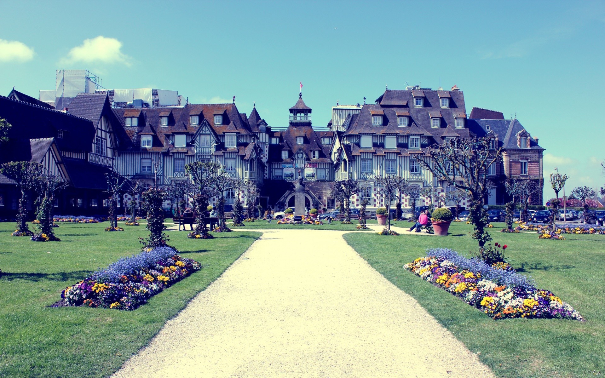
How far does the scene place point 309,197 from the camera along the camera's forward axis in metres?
51.8

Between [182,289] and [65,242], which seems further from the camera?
[65,242]

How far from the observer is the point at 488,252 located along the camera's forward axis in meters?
11.1

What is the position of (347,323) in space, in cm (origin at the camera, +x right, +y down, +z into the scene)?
(77, 229, 725)

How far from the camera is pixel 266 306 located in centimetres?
826

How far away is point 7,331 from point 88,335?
114 cm

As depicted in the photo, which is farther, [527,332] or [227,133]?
[227,133]

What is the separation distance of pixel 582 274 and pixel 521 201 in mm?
43257

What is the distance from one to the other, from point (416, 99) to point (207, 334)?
2080 inches

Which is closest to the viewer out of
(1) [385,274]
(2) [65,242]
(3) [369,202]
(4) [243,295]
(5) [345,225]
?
(4) [243,295]

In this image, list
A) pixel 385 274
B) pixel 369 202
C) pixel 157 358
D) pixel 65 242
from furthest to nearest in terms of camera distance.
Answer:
pixel 369 202, pixel 65 242, pixel 385 274, pixel 157 358

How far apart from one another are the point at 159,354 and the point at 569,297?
7.94 meters

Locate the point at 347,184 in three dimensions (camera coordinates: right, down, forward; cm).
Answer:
(399, -41, 3775)

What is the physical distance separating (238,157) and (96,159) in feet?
48.9

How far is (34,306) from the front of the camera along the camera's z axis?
295 inches

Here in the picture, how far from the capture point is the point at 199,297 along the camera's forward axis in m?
8.89

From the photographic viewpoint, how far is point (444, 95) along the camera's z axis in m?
55.0

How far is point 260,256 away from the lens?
15117mm

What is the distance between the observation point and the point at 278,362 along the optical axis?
5.51m

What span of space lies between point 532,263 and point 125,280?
1129 centimetres

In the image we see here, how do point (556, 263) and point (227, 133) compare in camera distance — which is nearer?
point (556, 263)

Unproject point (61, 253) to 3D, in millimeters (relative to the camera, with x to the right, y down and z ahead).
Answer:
(-7832, 2085, 13812)

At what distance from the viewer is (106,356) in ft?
18.0
